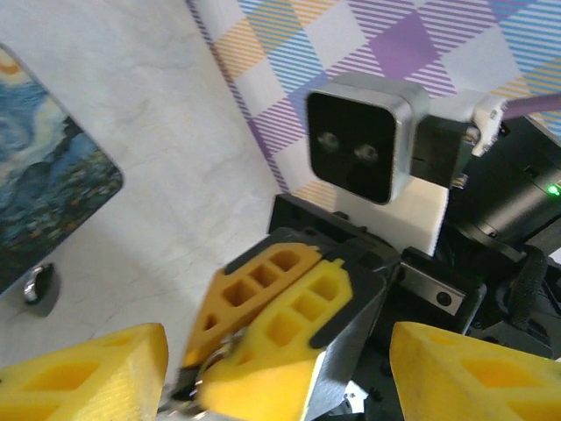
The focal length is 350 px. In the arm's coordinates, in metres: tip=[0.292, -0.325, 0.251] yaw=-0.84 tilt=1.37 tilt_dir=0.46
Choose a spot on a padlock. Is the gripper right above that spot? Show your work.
Padlock: at (44, 294)
Where the gripper would land: (240, 354)
Error right in the image ≈ -0.005 m
Error up in the image ≈ 0.084 m
Image right, in the arm's axes = (cos(yaw), sin(yaw)) = (cos(-0.84), sin(-0.84)) = (0.667, -0.745)
Image up, in the arm's axes = (-sin(yaw), cos(yaw)) = (0.745, 0.667)
Move = error right * image right + error up * image up = -0.005 * (0.667, -0.745) + 0.084 * (0.745, 0.667) = (0.059, 0.060) m
Goal = tip + move = (0.292, -0.325) + (0.059, 0.060) = (0.351, -0.265) m
Length of the move = sqrt(0.059^2 + 0.060^2) = 0.084 m
Lined up (within 0.02 m)? 0.084 >= 0.02, so no
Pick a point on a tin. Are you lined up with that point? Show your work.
Tin: at (53, 193)
Where the gripper would land: (240, 354)
Error right in the image ≈ -0.042 m
Error up in the image ≈ 0.122 m
Image right, in the arm's axes = (cos(yaw), sin(yaw)) = (cos(-0.84), sin(-0.84)) = (0.667, -0.745)
Image up, in the arm's axes = (-sin(yaw), cos(yaw)) = (0.745, 0.667)
Move = error right * image right + error up * image up = -0.042 * (0.667, -0.745) + 0.122 * (0.745, 0.667) = (0.063, 0.113) m
Goal = tip + move = (0.292, -0.325) + (0.063, 0.113) = (0.355, -0.212) m
Length of the move = sqrt(0.063^2 + 0.113^2) = 0.129 m
Lined up (within 0.02 m)? 0.129 >= 0.02, so no
